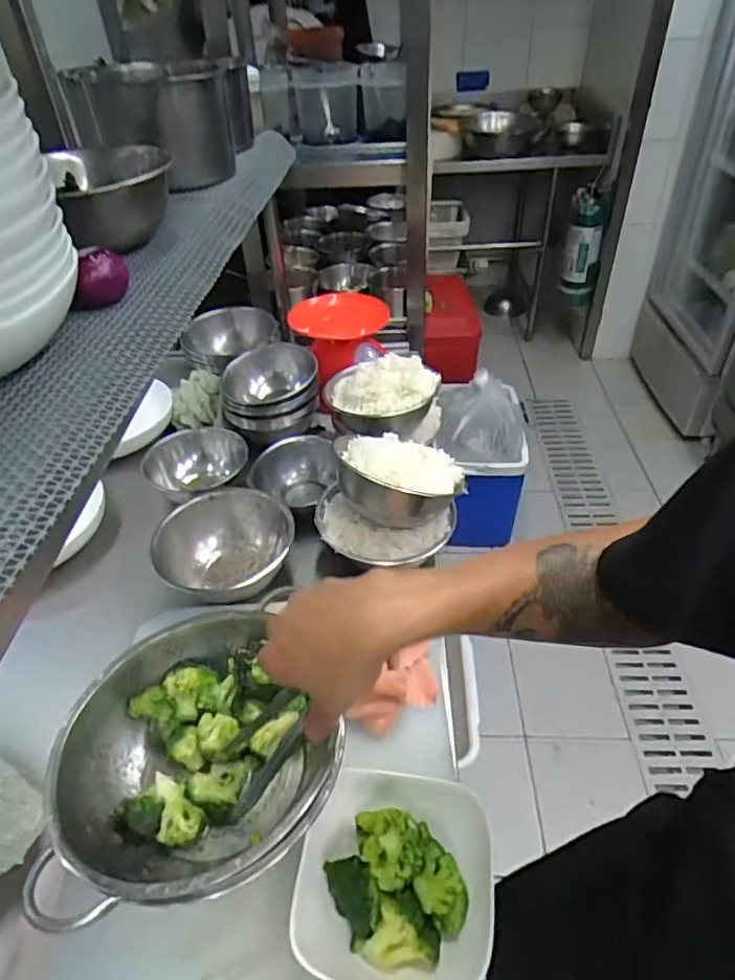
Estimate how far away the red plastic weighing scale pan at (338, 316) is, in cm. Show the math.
Opposite edges: (286, 316), (390, 316)
Physical size ≈ 18.0 cm
Size in the image = 390 - 286 = 104 px
Focal length ≈ 600 px
Distance from the camera = focal length * physical size / size in the image = 600 * 18.0 / 104 = 103.8 cm
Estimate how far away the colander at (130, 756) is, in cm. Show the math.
Opposite edges: (190, 613), (190, 902)
Physical size ≈ 24.7 cm
Size in the image = 902 - 613 = 289 px
Distance from the camera = focal length * physical size / size in the image = 600 * 24.7 / 289 = 51.3 cm
